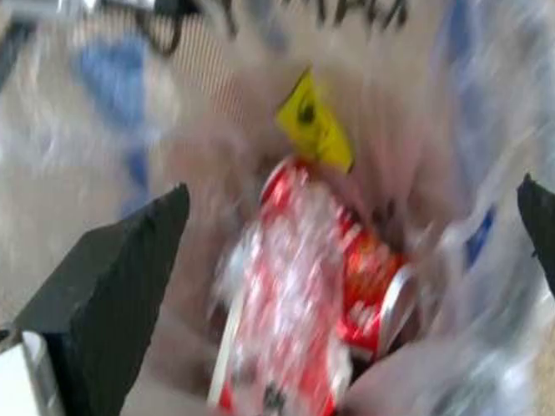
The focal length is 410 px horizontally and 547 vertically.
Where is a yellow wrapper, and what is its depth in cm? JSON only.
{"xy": [315, 120], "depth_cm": 28.2}
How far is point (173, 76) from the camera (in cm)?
23.9
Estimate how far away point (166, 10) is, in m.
0.22
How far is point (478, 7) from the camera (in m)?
0.19
